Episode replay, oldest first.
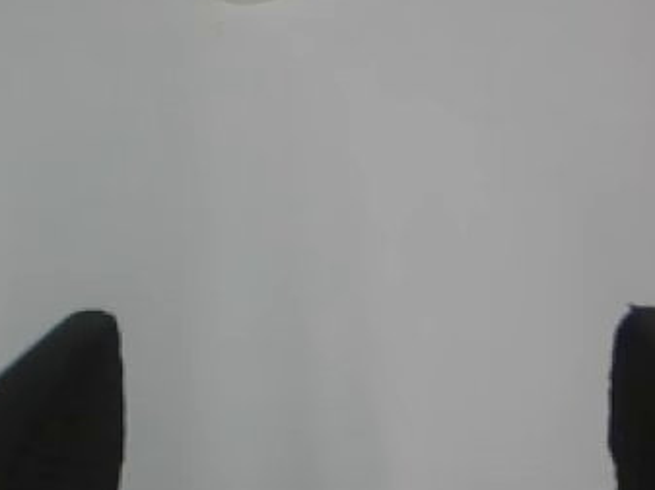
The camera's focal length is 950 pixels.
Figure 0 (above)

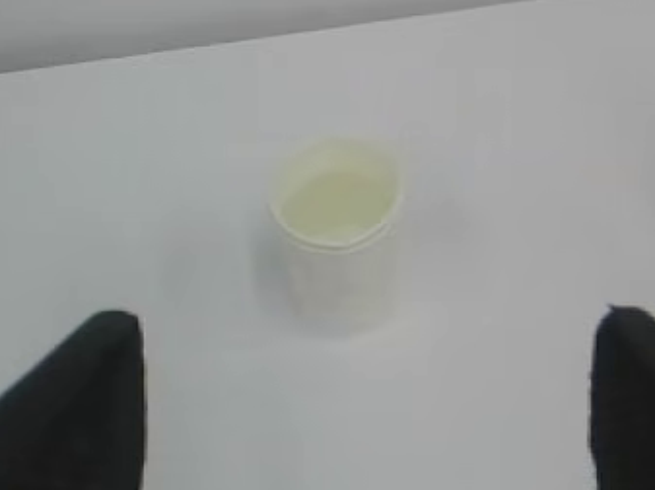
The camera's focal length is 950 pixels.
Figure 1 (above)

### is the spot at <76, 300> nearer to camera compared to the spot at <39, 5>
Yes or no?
Yes

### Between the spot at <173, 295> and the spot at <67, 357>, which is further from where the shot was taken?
The spot at <173, 295>

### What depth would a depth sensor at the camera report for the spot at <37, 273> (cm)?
Approximately 55.1 cm

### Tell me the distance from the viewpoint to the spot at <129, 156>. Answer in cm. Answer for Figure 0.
Approximately 43.2 cm

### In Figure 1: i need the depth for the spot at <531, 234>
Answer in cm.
Approximately 54.6 cm

